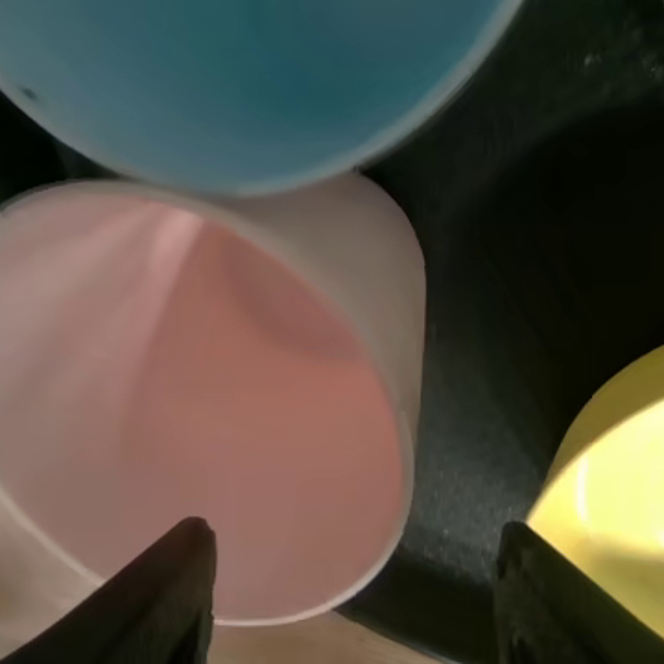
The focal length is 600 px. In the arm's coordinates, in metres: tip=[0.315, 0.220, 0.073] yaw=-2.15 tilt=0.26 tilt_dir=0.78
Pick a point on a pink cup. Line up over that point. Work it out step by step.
Pink cup: at (272, 332)
Spot straight below the gripper: (349, 549)
Gap right in the image ≈ -0.039 m
Gap up in the image ≈ 0.008 m
Image right, in the arm's axes = (cos(yaw), sin(yaw)) = (cos(-2.15), sin(-2.15)) = (-0.547, -0.837)
Image up, in the arm's axes = (-sin(yaw), cos(yaw)) = (0.837, -0.547)
Move = gap right · image right + gap up · image up = -0.039 · (-0.547, -0.837) + 0.008 · (0.837, -0.547) = (0.028, 0.028) m
Target = tip + move = (0.315, 0.220) + (0.028, 0.028) = (0.343, 0.248) m
Length of the move = √(0.028² + 0.028²) = 0.040 m
Already lined up (within 0.02 m)? 0.040 ≥ 0.02, so no
